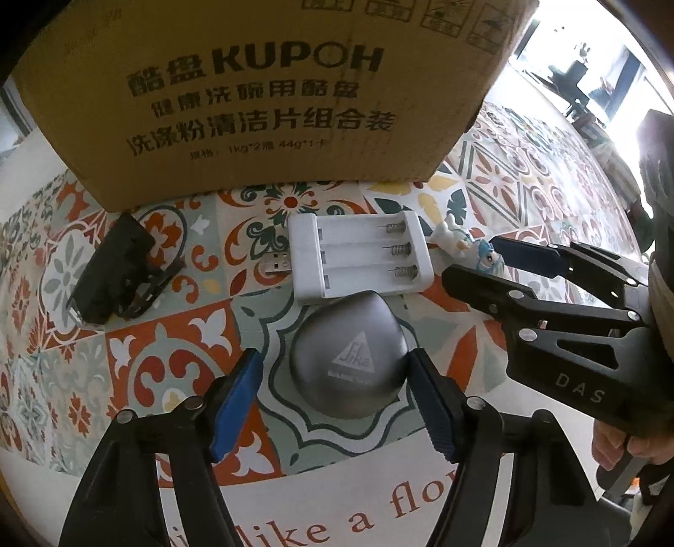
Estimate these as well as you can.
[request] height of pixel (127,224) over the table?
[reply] Approx. 27 millimetres.
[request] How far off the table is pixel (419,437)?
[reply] Approx. 0 millimetres.
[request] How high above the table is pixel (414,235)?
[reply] Approx. 17 millimetres.
